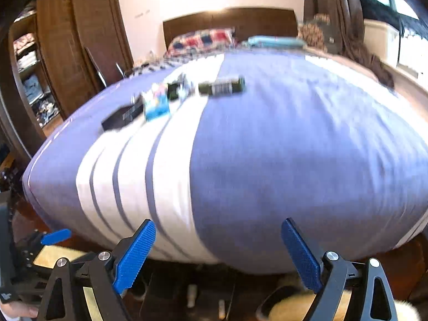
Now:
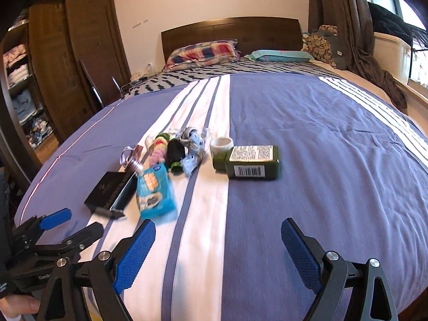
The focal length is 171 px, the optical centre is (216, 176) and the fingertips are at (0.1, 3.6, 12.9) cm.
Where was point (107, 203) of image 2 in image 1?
[121, 117]
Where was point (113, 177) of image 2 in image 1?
[125, 109]
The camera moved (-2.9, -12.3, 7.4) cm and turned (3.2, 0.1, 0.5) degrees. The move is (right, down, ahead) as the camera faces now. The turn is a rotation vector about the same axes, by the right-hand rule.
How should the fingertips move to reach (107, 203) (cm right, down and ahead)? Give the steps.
Match in image 1: (121, 117)
Lens distortion: too large to triangulate
Estimated depth ≈ 18.6 cm
Right of the camera ≈ -14.1 cm
Down from the camera ≈ 3.5 cm
From the fingertips = (right, down, depth) - fingertips = (-14.1, 3.5, 18.6) - (0.1, 3.6, 12.9) = (-14.2, -0.1, 5.7) cm
Between the fingers? no
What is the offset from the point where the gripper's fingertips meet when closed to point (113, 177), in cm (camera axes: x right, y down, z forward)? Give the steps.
Match in image 1: (125, 109)
Lens distortion: too large to triangulate
Estimated depth ≈ 22.4 cm
Right of the camera ≈ -15.7 cm
Down from the camera ≈ 0.3 cm
From the fingertips = (right, down, depth) - fingertips = (-15.7, 0.3, 22.4) - (0.1, 3.6, 12.9) = (-15.8, -3.3, 9.5) cm
Between the fingers? no
